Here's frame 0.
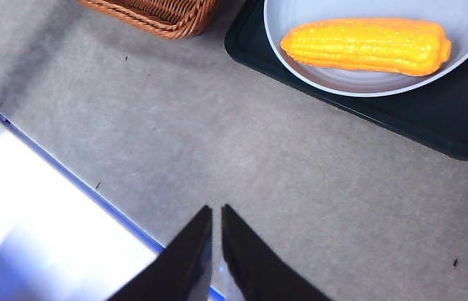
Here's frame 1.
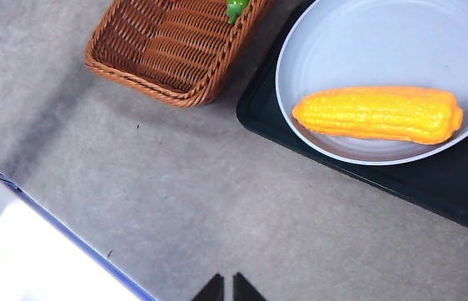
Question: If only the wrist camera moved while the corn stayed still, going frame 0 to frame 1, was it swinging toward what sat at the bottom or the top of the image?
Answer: the top

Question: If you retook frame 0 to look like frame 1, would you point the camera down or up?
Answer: up

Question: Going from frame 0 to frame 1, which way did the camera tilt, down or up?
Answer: up

